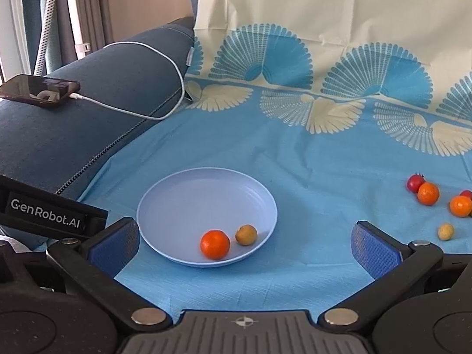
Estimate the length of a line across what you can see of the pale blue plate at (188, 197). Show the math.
Physical span ~ 20.0 cm
Opposite edges: (136, 211), (276, 222)
Apparent span = sqrt((276 - 136)**2 + (222 - 211)**2) = 140 px
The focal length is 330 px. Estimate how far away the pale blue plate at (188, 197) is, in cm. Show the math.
Distance from the camera = focal length * physical span / apparent span = 330 * 20.0 / 140 = 47.1 cm
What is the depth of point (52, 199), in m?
0.134
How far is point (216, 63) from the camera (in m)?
0.819
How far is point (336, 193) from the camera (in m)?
0.514
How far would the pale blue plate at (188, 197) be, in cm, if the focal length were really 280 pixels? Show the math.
Distance from the camera = focal length * physical span / apparent span = 280 * 20.0 / 140 = 40.0 cm
